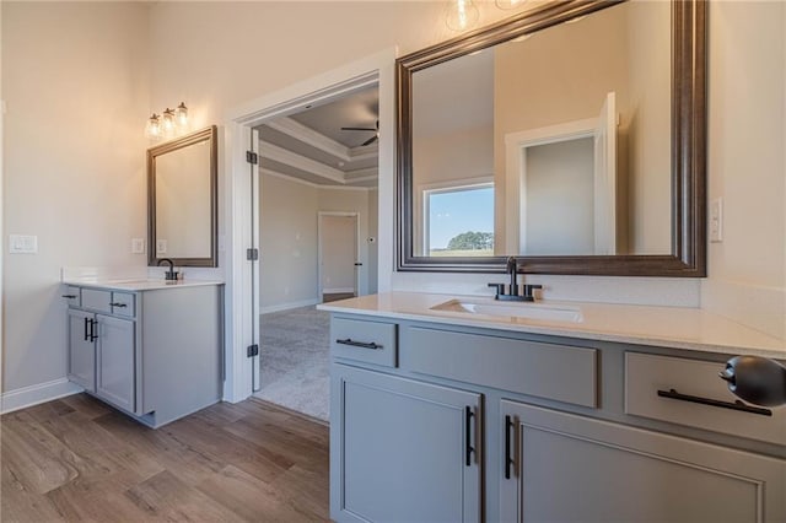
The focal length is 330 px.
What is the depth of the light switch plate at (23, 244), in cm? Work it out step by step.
Endpoints: (8, 244), (38, 244)
Actual size: about 20.7 cm
Apparent size = 38 - 8 = 30 px
Distance from the camera = focal length * actual size / apparent size = 330 * 20.7 / 30 = 227.7 cm
